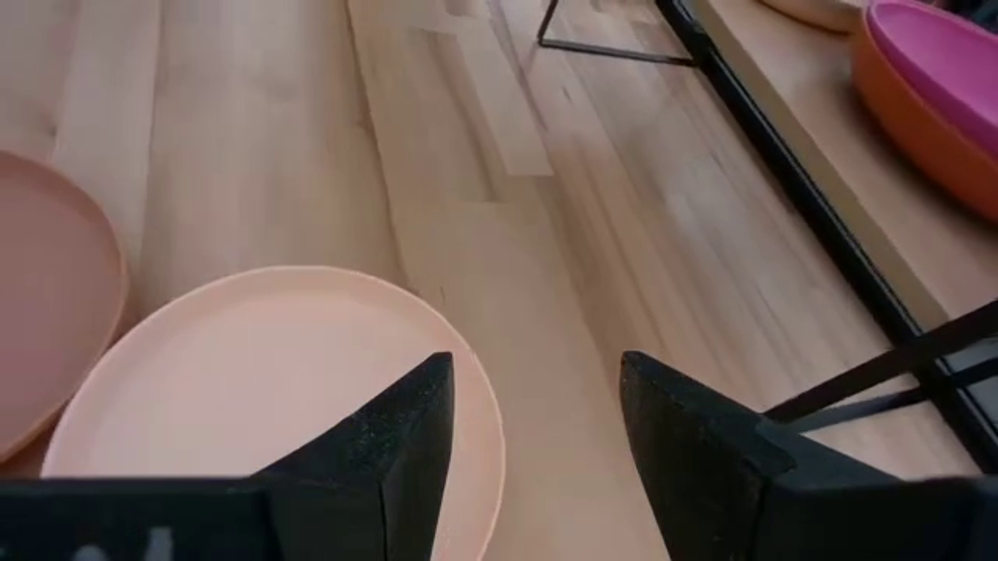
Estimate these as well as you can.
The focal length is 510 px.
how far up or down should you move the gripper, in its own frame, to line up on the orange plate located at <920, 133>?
up: 3.9cm

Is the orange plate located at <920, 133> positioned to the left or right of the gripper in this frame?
right

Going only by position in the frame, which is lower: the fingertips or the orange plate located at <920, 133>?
the fingertips

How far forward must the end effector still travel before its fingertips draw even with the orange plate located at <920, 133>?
14.9cm

